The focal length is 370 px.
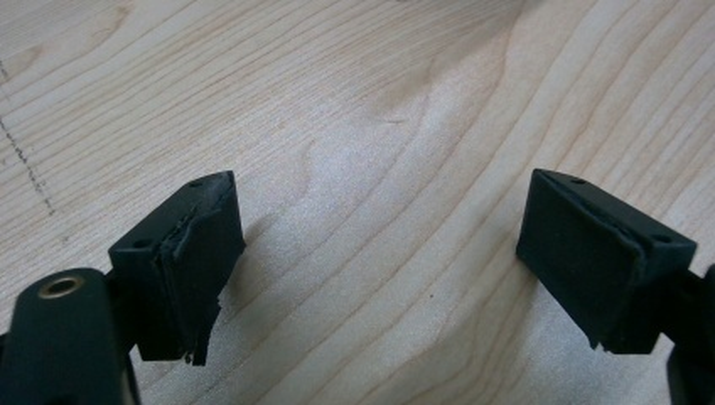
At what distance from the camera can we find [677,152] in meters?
0.118

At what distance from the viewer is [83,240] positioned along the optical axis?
0.105 metres

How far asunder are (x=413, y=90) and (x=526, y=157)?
44mm

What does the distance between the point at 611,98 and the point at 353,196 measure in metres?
0.097

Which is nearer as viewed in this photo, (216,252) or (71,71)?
(216,252)

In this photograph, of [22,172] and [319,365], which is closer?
[319,365]

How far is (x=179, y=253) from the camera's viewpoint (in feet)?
0.209

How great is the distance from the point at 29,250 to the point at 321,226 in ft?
0.275

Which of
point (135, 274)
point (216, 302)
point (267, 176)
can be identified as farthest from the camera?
point (267, 176)

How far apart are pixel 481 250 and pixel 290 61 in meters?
0.092

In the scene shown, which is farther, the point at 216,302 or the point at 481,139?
the point at 481,139

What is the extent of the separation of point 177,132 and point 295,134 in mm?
39

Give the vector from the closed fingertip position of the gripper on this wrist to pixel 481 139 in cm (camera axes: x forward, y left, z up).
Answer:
(0.7, -3.0, 2.3)

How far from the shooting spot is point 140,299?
0.206ft

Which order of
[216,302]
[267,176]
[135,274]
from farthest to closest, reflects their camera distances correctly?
1. [267,176]
2. [216,302]
3. [135,274]

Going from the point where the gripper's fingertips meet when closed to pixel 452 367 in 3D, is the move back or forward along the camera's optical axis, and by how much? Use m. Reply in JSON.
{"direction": "back", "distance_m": 0.020}

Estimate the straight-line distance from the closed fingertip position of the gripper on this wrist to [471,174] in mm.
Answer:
28

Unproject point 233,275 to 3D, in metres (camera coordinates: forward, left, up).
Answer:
(0.101, 0.034, -0.020)

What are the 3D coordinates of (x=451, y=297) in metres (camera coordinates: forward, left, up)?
(0.098, -0.025, -0.026)

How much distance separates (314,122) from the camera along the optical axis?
0.399ft

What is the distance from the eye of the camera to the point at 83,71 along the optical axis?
0.131 metres

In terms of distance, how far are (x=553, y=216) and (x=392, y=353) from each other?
0.051m

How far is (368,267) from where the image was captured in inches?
4.01

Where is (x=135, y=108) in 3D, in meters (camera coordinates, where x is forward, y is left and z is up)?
(0.124, 0.076, 0.032)

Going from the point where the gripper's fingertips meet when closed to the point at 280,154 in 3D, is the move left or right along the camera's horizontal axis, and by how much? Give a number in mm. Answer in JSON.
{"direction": "left", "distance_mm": 34}

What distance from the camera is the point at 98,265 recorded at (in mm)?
102

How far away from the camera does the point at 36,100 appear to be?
0.412ft
